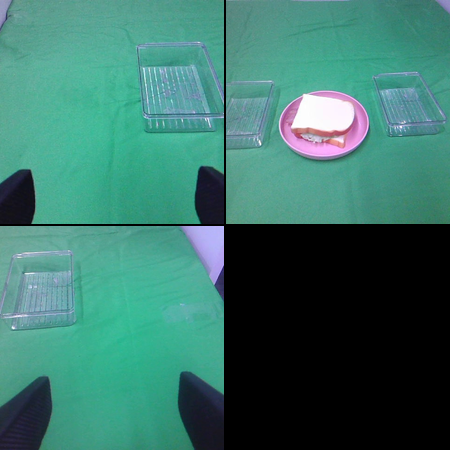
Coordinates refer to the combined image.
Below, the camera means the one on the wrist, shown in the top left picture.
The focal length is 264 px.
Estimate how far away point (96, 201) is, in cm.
36.6
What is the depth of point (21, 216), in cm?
10.4
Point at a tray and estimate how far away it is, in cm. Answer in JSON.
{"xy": [179, 86], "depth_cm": 51.5}
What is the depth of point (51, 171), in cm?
39.7
